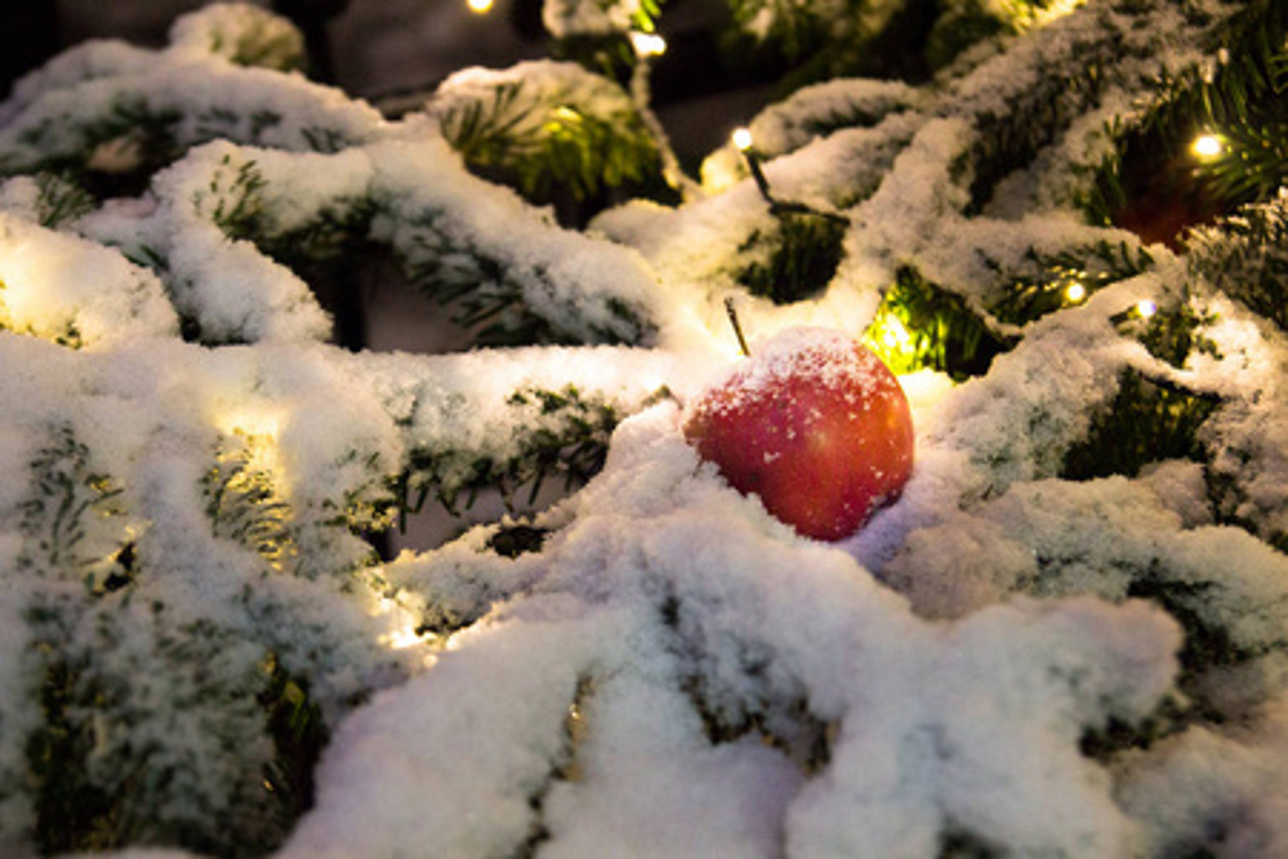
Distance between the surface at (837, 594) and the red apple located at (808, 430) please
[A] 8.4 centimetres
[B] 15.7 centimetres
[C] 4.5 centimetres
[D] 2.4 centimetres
A

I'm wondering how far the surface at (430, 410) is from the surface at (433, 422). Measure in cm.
0.4 centimetres

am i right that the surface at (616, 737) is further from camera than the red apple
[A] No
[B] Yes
A

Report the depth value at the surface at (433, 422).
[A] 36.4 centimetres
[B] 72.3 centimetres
A

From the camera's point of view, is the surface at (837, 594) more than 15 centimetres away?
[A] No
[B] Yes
B

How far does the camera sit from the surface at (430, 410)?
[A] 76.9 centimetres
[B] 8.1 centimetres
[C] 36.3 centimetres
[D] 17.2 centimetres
C

